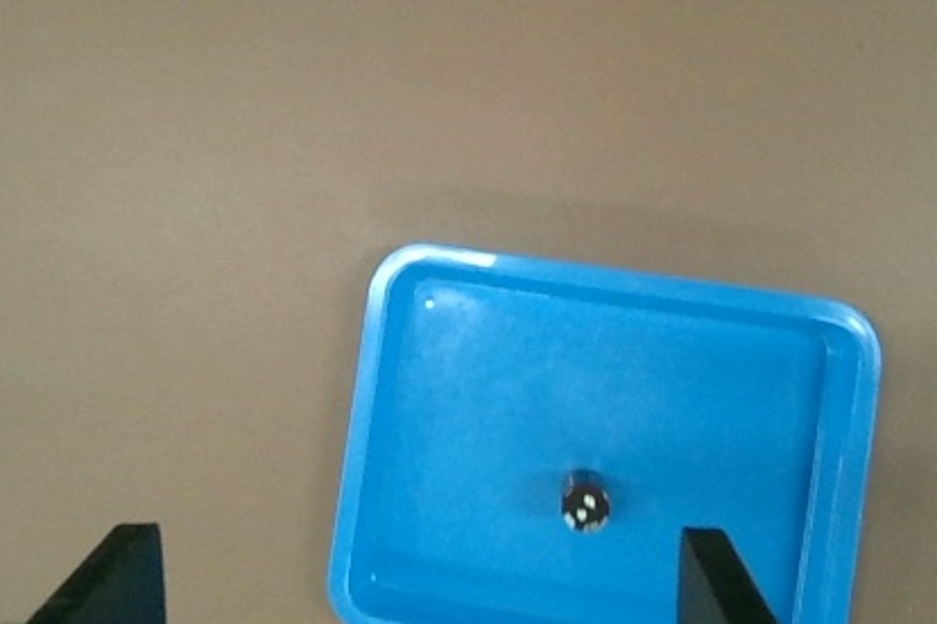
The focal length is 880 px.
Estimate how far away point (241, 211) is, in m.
0.63
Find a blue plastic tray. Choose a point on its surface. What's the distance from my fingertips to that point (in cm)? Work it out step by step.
Where the fingertips would meet: at (420, 576), depth ≈ 16.4 cm
Blue plastic tray: at (718, 403), depth ≈ 59.3 cm
Forward = object depth - fingertip depth = 59.3 - 16.4 = 42.9 cm
Right of the fingertips ≈ 17.5 cm
Down from the fingertips ≈ 4.5 cm
Total distance = sqrt(forward^2 + right^2 + down^2) = sqrt(42.9^2 + 17.5^2 + 4.5^2) = 46.6 cm
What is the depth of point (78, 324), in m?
0.63
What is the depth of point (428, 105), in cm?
61.9
